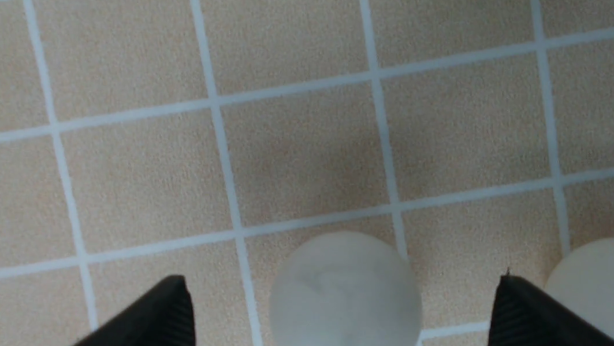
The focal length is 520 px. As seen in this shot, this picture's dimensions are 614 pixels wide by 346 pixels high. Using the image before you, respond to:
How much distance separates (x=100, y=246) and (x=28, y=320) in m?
0.03

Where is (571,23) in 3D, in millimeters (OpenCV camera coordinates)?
(73, -41, 143)

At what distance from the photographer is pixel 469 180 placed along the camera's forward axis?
0.15 m

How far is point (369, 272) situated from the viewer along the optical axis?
12.0 cm

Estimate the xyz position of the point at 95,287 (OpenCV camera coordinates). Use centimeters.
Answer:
(-6.1, 3.3, 15.4)

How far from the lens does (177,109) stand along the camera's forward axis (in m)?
0.15

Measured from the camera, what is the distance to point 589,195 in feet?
0.48

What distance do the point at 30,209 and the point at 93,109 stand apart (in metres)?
0.03

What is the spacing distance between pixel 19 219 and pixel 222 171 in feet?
0.20

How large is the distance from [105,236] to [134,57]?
51 mm

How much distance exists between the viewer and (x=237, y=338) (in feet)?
0.50

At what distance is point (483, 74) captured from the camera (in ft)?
0.47

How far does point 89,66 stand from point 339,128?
7.2 centimetres

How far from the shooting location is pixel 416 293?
12.5 cm

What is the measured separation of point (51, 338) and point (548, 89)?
0.16m

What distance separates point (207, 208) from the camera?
0.496 ft

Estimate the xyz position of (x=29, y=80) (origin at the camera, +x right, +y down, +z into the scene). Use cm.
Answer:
(-7.7, -2.6, 15.1)

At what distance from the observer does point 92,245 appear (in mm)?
153
